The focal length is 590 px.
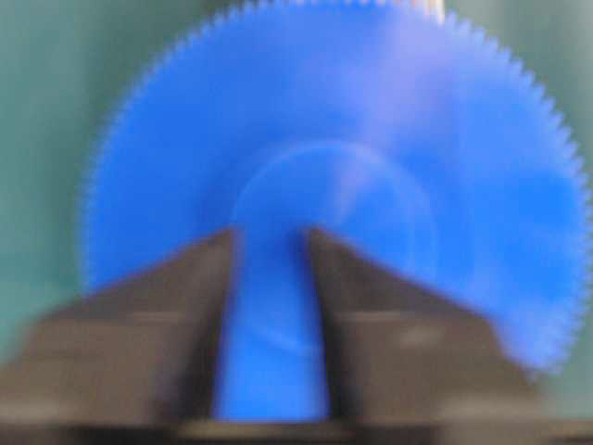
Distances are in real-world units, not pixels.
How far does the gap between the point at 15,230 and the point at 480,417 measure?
0.782ft

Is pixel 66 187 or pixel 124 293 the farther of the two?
pixel 66 187

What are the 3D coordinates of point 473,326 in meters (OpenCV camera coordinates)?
(0.032, 0.018, 0.100)

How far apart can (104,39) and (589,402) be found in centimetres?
24.4

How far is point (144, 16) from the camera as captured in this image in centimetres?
26.1

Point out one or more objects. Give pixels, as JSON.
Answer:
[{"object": "large gear", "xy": [372, 185]}]

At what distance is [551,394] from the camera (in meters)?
0.090

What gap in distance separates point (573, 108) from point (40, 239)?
0.238 meters

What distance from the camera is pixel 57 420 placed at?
9.7cm

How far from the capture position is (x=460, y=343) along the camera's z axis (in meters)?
0.100

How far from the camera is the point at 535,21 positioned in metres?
0.239

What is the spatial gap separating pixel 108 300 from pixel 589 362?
0.283ft

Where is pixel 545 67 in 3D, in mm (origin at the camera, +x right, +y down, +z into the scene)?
(106, -62, 239)

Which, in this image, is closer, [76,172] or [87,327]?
[87,327]

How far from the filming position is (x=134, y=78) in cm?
25.9

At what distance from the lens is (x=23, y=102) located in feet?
0.903

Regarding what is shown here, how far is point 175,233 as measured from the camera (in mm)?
212
